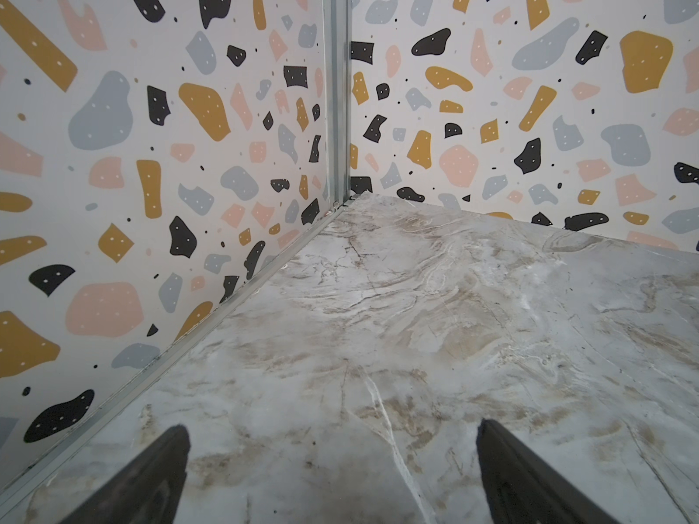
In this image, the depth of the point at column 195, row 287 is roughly 13.0 inches.
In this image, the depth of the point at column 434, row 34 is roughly 16.5 inches.
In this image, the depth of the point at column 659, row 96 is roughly 14.3 inches.
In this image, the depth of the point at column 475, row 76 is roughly 16.6 inches.
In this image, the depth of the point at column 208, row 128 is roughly 12.2 inches.
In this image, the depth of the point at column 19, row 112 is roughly 7.2 inches.
